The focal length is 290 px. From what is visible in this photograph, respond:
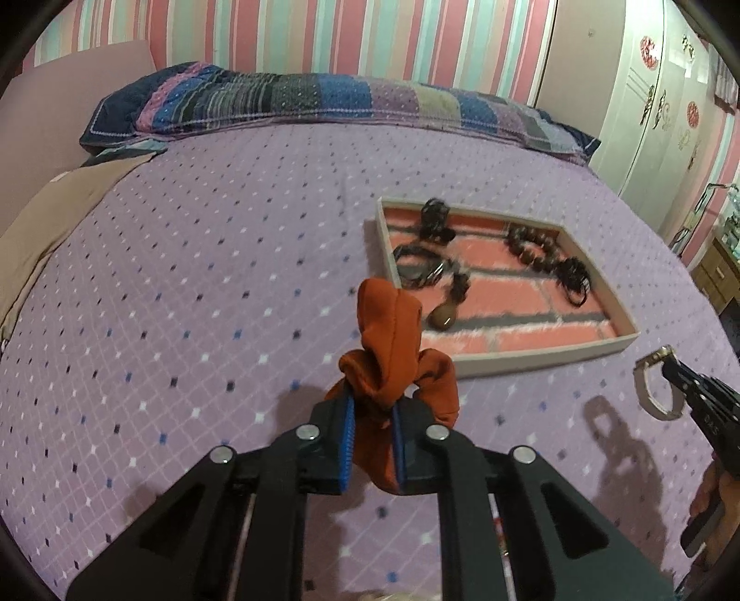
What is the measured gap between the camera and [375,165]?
1.716 feet

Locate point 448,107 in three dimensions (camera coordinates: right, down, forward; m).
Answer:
(0.277, -0.694, 0.811)

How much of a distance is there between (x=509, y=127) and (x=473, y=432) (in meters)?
1.148

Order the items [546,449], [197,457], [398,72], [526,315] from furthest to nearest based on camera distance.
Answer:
[398,72] → [526,315] → [546,449] → [197,457]

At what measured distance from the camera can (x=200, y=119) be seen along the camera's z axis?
66.5cm

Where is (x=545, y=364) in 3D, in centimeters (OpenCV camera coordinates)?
(17.2, 6.0, 23.8)

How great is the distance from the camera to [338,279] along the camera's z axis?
0.984 ft

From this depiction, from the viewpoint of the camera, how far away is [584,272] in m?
0.345

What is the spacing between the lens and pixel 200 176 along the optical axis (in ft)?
1.482

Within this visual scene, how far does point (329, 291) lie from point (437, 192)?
0.301m

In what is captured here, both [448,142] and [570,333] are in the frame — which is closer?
[570,333]

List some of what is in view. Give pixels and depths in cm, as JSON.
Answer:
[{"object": "orange scrunchie", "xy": [393, 342], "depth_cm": 10.1}]

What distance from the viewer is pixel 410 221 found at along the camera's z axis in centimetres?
38.0

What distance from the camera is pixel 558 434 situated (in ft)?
0.643

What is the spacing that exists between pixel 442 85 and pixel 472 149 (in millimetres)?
900

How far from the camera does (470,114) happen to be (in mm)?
831

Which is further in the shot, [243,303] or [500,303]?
[500,303]

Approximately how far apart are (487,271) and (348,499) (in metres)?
0.295
